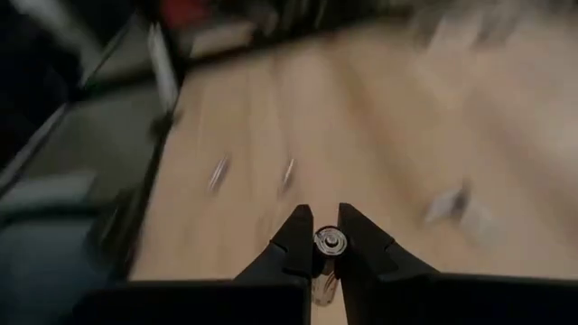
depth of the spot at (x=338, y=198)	13.5 inches
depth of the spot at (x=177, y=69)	24.6 inches
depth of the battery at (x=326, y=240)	3.5 inches
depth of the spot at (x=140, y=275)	13.1 inches
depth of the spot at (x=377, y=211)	12.6 inches
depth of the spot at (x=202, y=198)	15.4 inches
